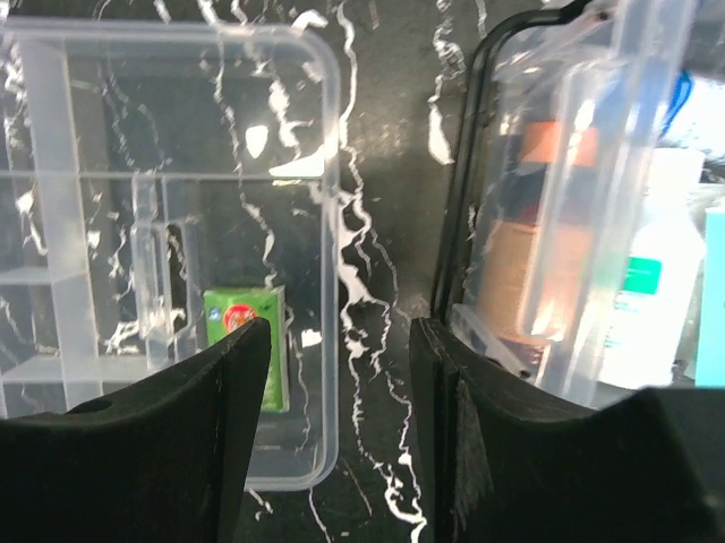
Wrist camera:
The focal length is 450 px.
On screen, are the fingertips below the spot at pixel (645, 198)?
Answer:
yes
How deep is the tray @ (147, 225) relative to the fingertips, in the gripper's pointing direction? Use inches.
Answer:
2.8 inches
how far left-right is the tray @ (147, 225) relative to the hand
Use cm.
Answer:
left by 9.3 centimeters
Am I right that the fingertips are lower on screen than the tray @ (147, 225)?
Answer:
yes
